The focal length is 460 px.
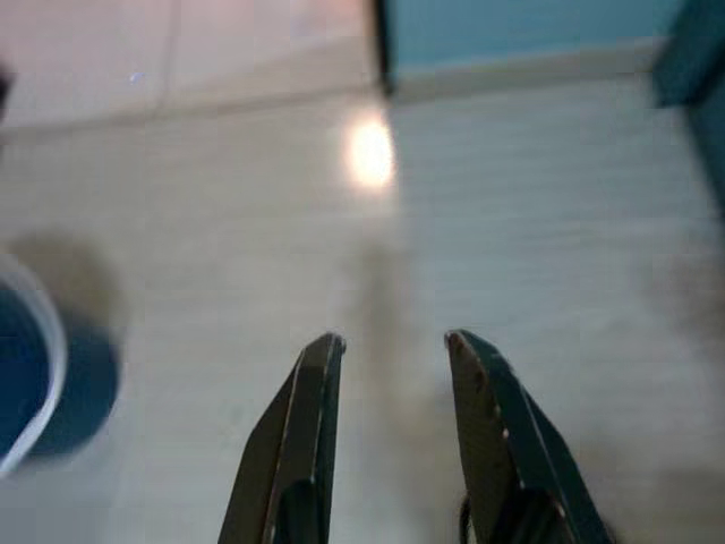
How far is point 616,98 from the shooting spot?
839 millimetres

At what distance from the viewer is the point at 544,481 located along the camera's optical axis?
6.6cm

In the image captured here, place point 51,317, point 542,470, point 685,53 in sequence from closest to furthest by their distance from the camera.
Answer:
point 542,470, point 51,317, point 685,53

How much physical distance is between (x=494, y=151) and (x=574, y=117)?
0.165 m

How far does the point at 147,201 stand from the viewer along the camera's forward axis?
2.881 feet

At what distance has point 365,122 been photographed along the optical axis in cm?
87.9

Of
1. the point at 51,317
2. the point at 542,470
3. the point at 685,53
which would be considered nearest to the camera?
the point at 542,470

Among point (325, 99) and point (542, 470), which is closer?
point (542, 470)

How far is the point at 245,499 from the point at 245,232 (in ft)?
2.593

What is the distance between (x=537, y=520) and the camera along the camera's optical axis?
0.067 metres

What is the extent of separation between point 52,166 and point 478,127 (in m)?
0.848

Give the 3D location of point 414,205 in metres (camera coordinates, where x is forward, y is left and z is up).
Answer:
(0.797, -0.084, 0.112)

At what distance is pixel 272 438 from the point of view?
0.242 feet

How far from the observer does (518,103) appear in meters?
0.850

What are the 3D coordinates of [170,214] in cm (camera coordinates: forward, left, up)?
(86.1, 36.4, 10.4)

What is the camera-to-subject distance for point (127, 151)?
935mm

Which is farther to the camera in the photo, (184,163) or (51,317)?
(184,163)

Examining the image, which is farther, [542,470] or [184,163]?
[184,163]

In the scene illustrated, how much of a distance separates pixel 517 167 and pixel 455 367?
0.769 metres

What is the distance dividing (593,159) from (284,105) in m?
0.598

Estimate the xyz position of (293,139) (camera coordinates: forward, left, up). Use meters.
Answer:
(0.894, 0.138, 0.253)

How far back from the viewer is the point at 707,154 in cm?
78.6
